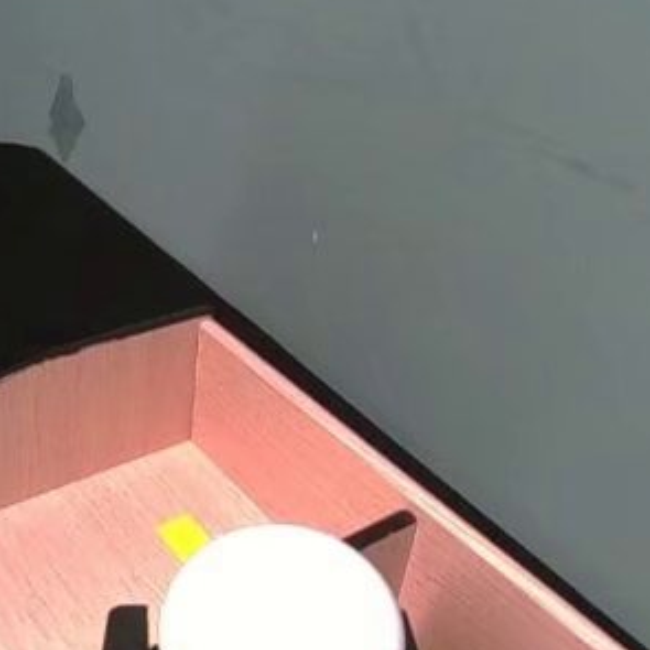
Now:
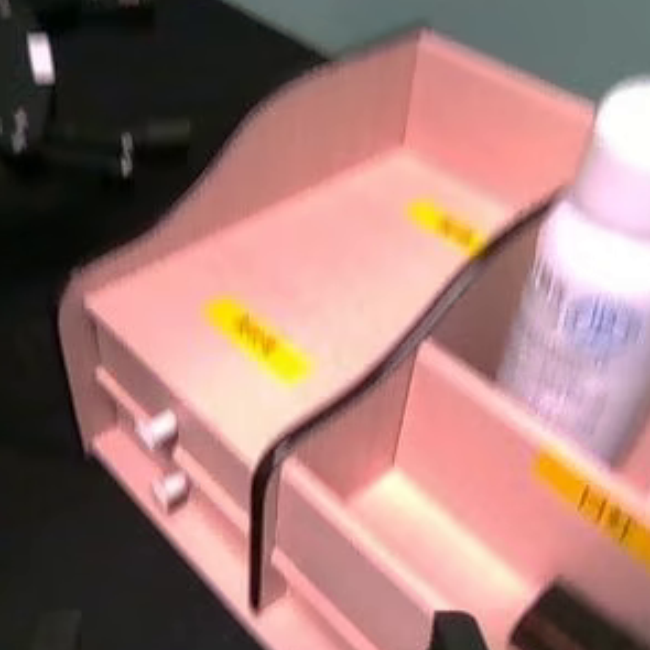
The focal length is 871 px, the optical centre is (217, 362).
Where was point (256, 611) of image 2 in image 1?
out of view
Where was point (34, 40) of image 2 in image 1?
out of view
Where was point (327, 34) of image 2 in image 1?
[212, 268]
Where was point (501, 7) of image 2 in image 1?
[369, 271]
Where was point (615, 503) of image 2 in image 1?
out of view
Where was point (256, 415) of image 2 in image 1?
out of view
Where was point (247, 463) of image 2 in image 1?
out of view
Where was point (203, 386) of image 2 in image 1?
out of view
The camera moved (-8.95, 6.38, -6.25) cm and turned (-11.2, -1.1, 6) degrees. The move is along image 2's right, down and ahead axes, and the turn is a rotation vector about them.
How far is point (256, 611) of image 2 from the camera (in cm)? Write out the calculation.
Match in image 1: out of view, so can't triangulate
Depth by eye ≈ 31.5 cm
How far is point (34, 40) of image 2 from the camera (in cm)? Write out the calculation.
Match in image 1: out of view, so can't triangulate
Depth by eye ≈ 35.4 cm
